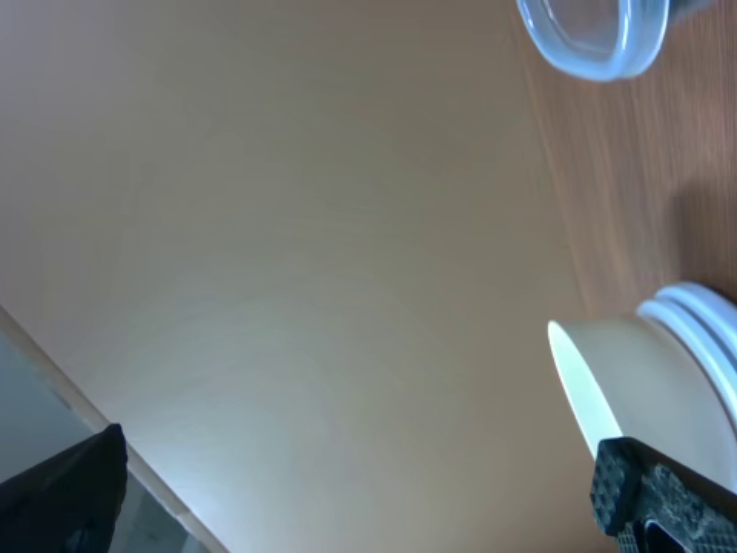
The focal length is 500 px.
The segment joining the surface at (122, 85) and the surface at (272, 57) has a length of 16.7 centimetres.
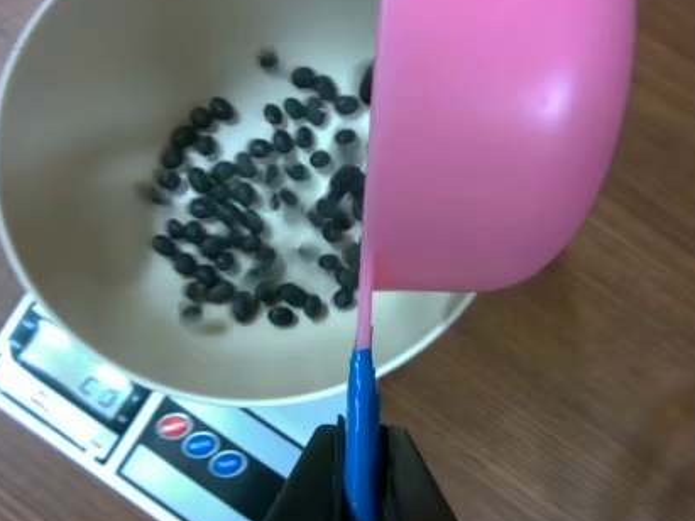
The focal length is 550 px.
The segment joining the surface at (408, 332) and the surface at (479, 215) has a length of 9.1 centimetres.
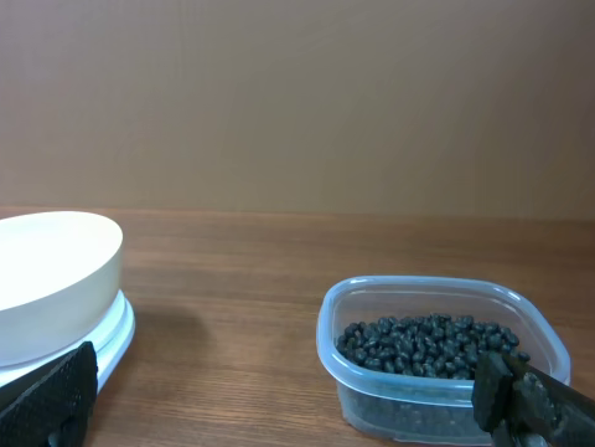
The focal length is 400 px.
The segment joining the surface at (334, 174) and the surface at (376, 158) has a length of 6.7 centimetres.
